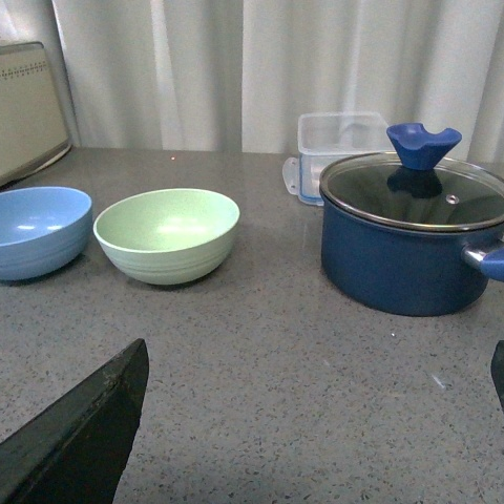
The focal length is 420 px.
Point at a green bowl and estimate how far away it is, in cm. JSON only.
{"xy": [166, 236], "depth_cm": 44.1}
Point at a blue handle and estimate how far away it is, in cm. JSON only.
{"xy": [420, 149], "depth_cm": 33.7}
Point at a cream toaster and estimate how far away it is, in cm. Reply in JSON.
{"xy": [2, 123], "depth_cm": 57.5}
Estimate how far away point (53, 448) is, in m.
0.064
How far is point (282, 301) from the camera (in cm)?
36.9
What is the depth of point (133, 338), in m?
0.329
